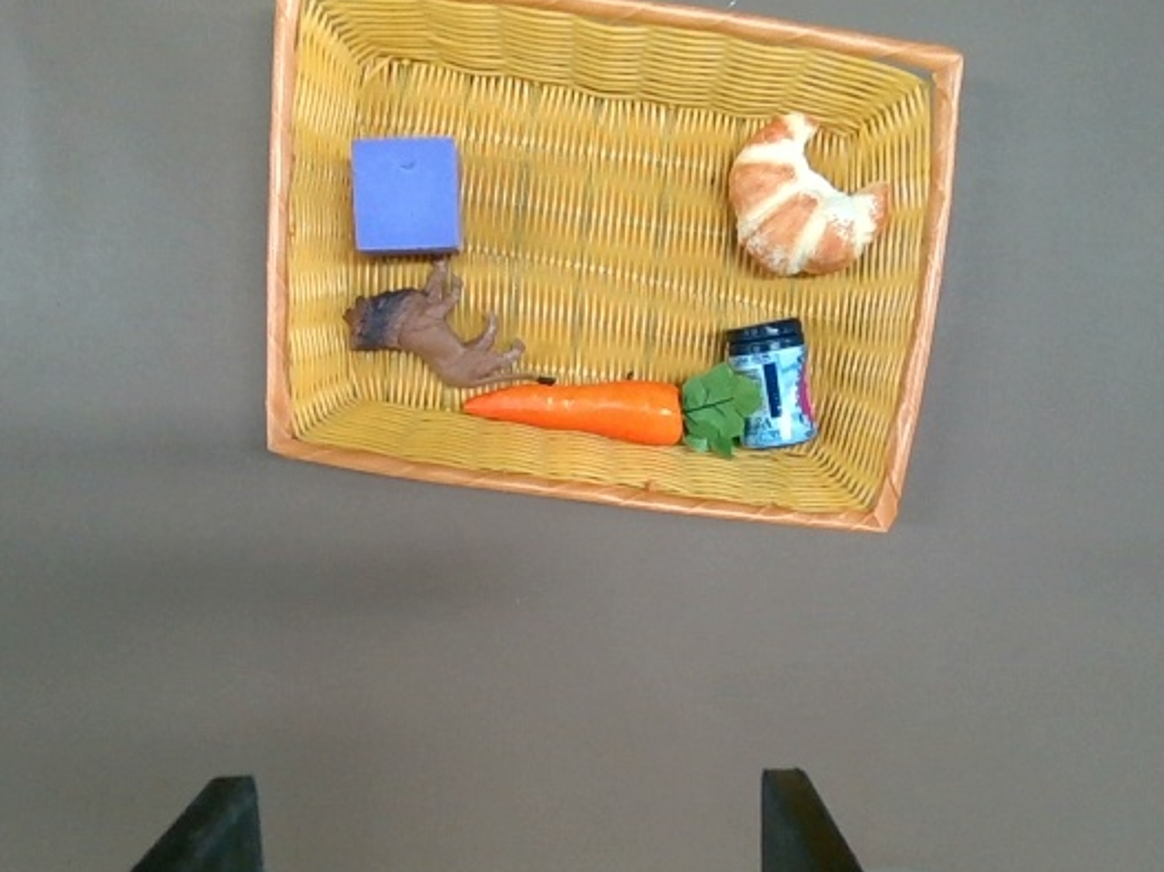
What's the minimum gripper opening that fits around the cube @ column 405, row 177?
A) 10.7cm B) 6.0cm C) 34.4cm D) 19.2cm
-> B
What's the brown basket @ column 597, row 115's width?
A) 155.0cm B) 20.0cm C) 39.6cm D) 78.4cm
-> C
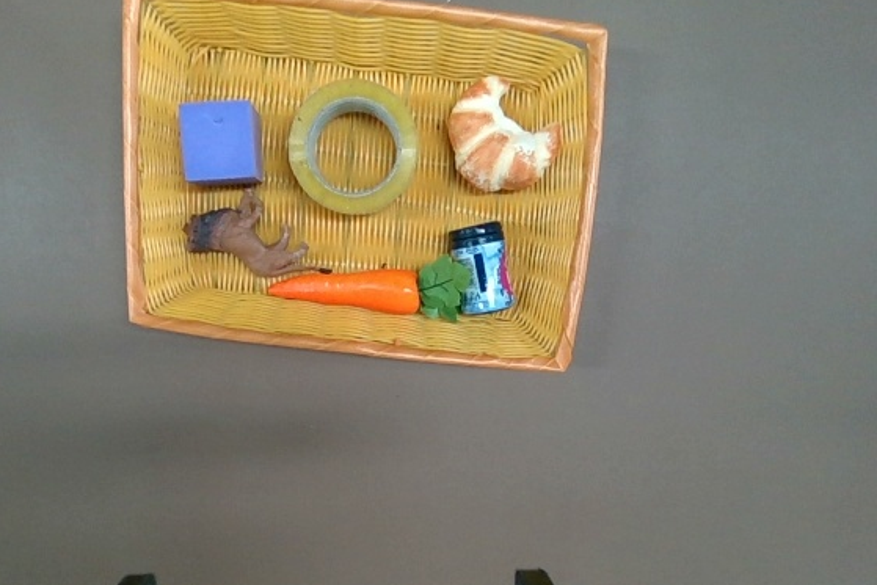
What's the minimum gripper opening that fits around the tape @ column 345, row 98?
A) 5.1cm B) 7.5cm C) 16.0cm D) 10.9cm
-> D
